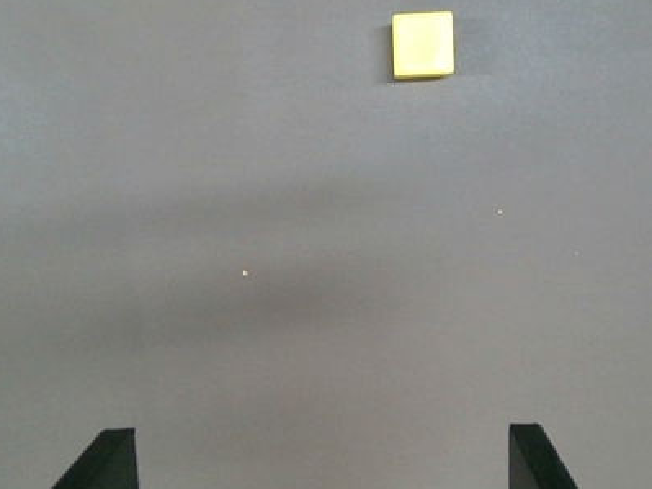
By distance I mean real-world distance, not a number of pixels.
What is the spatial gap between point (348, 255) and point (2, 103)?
0.35 m

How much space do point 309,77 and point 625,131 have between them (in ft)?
0.93

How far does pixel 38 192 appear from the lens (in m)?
0.60

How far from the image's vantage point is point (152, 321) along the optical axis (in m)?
0.62

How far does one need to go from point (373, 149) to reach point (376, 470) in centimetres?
31.1

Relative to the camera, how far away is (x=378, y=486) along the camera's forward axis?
0.63 m

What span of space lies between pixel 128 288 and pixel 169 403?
0.391 ft

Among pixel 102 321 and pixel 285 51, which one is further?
pixel 102 321

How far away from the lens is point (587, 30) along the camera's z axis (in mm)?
523

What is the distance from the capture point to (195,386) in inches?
24.70

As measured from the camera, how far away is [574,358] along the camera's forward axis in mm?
584

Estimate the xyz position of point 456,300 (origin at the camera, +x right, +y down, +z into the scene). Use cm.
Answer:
(12.1, 5.1, 58.4)

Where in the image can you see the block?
(420, 46)

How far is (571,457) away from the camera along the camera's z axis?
604 mm

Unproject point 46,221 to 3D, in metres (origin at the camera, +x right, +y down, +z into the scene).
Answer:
(-0.261, -0.022, 0.608)

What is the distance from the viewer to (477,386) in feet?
1.96

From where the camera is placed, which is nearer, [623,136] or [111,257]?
[623,136]

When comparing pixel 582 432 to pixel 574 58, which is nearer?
pixel 574 58
